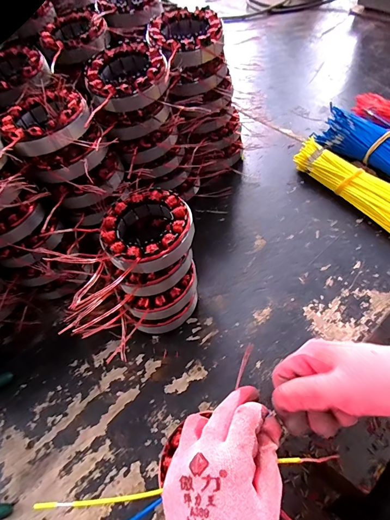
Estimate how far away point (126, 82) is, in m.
0.328
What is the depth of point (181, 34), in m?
0.357
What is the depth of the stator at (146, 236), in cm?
30.7
